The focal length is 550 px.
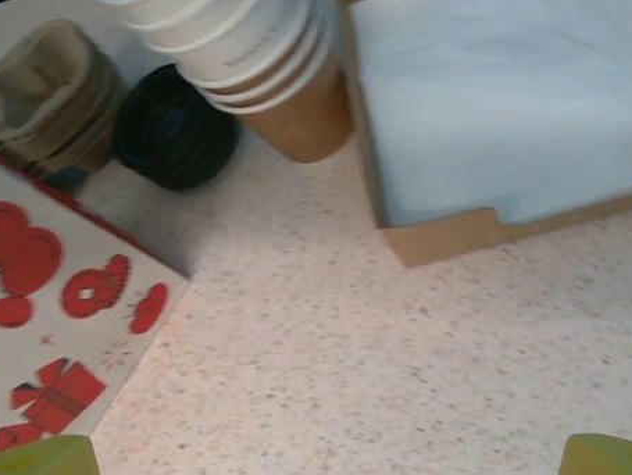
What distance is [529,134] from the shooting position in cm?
31.1

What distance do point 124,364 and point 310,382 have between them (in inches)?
5.71

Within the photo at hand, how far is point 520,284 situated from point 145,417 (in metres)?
0.264

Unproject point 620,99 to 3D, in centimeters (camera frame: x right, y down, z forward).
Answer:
(16.6, -7.5, 29.6)

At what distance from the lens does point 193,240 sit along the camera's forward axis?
0.422m

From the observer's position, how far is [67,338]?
0.340 metres

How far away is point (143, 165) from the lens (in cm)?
40.6

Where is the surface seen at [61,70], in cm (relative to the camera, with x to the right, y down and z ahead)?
(-22.4, -14.7, 48.4)

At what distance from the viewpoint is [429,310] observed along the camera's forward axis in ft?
1.053

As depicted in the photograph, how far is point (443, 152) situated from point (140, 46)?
37.5 centimetres

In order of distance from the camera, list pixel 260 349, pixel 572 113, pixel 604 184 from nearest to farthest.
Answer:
pixel 604 184 < pixel 572 113 < pixel 260 349

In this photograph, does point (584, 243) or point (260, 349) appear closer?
point (584, 243)

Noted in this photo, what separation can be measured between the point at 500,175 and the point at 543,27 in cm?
10.3

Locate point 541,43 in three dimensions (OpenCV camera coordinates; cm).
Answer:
(13.6, -11.7, 33.1)

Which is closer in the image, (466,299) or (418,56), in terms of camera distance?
(466,299)

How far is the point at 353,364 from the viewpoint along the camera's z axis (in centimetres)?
32.7

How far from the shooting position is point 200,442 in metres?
0.348

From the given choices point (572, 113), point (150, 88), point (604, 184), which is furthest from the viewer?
point (150, 88)

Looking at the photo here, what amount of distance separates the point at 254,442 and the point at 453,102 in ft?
0.800

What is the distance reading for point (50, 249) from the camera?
314mm

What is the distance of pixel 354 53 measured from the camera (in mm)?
377

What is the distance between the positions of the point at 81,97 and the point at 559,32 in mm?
344
